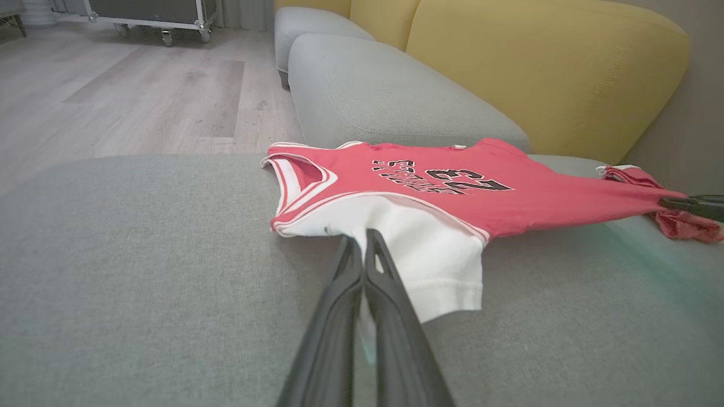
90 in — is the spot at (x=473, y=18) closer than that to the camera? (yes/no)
Yes
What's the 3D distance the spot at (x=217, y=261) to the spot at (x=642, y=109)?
My estimate is 39.9 in.
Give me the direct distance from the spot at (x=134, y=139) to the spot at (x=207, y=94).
Best guess: 21.3 in.
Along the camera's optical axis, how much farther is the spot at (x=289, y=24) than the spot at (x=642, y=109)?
33.5 in more distance.
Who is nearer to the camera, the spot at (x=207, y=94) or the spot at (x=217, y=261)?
The spot at (x=217, y=261) is closer.
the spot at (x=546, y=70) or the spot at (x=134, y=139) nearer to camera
The nearer one is the spot at (x=546, y=70).
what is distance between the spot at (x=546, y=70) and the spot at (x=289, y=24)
Looks like 54.6 in.
